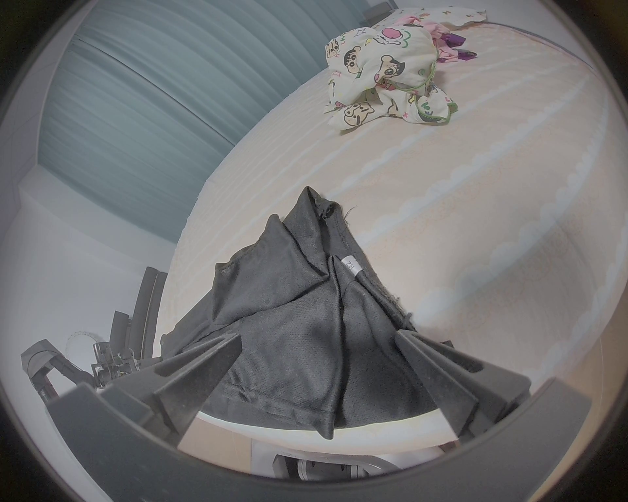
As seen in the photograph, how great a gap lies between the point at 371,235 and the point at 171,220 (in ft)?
8.01

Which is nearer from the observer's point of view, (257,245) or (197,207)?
(257,245)

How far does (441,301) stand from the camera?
0.09 metres

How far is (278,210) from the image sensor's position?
0.25 metres

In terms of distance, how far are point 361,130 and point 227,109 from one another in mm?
1485

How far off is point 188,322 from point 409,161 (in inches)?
16.79

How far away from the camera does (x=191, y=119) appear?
98.9cm

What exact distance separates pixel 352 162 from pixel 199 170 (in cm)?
180.6

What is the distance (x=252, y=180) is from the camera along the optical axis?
394mm

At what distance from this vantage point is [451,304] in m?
0.09

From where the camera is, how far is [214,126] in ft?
3.64

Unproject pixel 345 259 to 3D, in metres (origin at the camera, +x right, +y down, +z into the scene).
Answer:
(0.027, 0.007, 0.139)

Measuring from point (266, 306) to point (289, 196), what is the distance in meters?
0.16

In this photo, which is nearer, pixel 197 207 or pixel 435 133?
pixel 435 133

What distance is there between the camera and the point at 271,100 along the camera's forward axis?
106.5cm

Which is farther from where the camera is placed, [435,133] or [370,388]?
[435,133]

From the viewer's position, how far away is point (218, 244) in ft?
1.18

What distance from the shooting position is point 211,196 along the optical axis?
0.67m

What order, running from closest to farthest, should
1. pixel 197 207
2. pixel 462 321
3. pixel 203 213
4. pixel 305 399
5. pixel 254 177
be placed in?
1. pixel 462 321
2. pixel 305 399
3. pixel 254 177
4. pixel 203 213
5. pixel 197 207

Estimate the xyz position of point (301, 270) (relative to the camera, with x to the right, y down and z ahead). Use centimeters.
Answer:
(-1.1, 1.8, 15.3)

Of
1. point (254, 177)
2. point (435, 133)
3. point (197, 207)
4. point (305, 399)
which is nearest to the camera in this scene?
point (305, 399)

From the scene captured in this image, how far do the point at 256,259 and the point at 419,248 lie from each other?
18.3cm

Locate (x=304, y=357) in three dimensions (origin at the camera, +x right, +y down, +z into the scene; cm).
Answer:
(-0.7, 8.2, 11.8)
